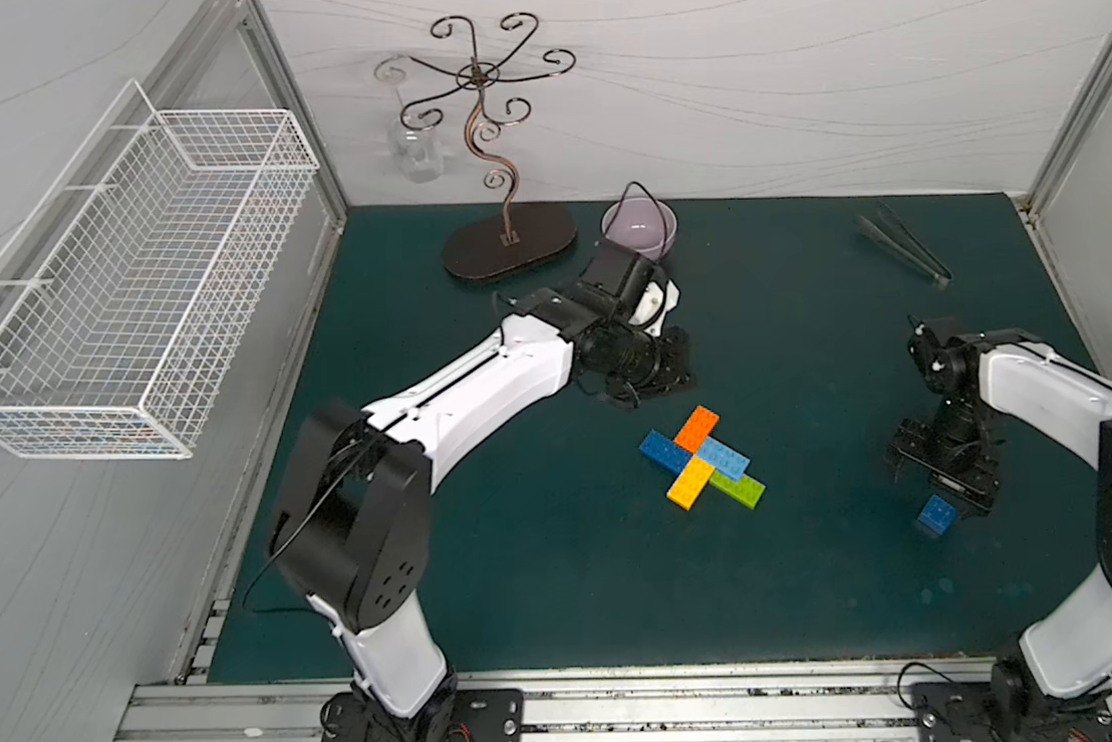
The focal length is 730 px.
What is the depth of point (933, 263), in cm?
114.6
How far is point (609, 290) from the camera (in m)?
0.701
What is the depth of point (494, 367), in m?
0.567
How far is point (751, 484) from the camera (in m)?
0.921
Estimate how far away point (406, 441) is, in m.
0.484
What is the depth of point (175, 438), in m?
0.584
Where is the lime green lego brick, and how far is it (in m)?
(749, 492), 0.910 m
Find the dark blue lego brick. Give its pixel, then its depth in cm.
(655, 445), 94.4 cm
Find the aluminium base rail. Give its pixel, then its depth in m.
(869, 722), 0.771 m
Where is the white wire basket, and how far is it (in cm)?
(192, 220), 77.7 cm
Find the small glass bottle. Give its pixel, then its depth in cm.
(419, 152), 99.6 cm
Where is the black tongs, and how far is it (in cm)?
(921, 259), 115.4 cm
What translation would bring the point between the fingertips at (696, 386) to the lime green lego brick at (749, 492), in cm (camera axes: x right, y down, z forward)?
6.8, 13.9, 4.6
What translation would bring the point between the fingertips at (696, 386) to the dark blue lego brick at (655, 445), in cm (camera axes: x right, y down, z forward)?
-4.8, 8.8, 7.9
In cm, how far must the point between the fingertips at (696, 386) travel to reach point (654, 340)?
10.4
